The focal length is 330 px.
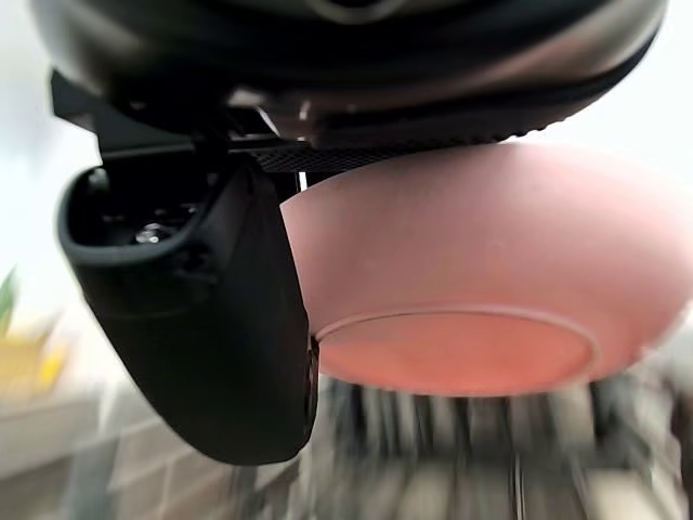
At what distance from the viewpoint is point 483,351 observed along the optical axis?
118mm

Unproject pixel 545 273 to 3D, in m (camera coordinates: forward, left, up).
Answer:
(0.086, -0.050, -0.002)

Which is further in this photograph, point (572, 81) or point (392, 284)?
point (392, 284)

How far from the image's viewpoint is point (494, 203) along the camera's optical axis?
83 mm

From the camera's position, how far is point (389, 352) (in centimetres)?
13.2

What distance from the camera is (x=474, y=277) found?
0.278 ft

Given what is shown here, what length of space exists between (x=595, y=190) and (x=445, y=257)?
41 millimetres

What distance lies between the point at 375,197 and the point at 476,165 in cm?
2.7

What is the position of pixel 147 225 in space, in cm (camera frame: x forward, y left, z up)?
(4.8, 3.0, 0.6)

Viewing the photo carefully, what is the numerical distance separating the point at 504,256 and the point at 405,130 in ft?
0.145

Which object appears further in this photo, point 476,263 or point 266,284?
point 476,263

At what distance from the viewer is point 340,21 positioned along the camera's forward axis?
40 mm

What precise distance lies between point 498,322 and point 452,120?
0.073m

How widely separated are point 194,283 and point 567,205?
87mm

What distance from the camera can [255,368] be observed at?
6.2 centimetres

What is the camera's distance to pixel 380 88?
49mm

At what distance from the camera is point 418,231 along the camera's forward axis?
0.280 feet

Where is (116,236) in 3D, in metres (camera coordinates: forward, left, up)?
(0.047, 0.034, 0.004)

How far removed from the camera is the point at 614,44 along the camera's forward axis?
1.68 inches

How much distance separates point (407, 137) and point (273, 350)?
49 mm

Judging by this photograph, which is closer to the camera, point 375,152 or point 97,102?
point 97,102
